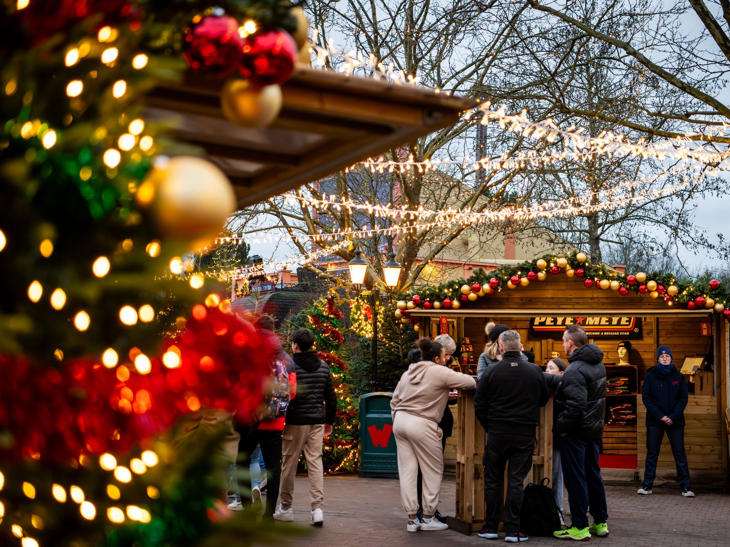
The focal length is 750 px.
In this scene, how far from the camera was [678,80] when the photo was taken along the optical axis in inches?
514

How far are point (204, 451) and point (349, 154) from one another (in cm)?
126

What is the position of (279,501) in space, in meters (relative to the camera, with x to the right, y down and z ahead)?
(-0.98, 2.63, 8.61)

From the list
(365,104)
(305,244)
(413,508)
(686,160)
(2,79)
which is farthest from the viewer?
(305,244)

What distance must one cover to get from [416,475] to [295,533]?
6430 millimetres

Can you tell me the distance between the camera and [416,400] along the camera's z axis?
7477 millimetres

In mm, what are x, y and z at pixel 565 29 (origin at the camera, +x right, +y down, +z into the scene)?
(3872, -4719, 14349)

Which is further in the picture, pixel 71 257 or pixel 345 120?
pixel 345 120

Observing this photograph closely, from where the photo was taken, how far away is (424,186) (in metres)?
20.8

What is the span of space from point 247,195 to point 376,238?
17.6m

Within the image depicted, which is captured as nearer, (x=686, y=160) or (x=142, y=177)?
(x=142, y=177)

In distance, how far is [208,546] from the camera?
1.45 m

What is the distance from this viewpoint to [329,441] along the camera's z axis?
12010 mm

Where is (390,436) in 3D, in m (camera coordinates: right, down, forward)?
(0.40, 2.57, 11.75)

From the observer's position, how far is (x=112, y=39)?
5.10 feet

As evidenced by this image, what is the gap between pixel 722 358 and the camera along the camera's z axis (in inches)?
479

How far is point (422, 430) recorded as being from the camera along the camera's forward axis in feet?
24.5

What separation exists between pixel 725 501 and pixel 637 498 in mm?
1152

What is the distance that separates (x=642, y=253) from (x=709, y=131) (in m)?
14.6

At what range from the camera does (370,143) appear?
237 cm

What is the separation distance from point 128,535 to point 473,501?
659 cm

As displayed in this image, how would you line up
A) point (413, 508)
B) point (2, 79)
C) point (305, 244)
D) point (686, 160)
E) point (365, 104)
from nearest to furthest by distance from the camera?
point (2, 79) → point (365, 104) → point (413, 508) → point (686, 160) → point (305, 244)

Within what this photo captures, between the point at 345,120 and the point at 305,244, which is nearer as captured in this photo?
the point at 345,120
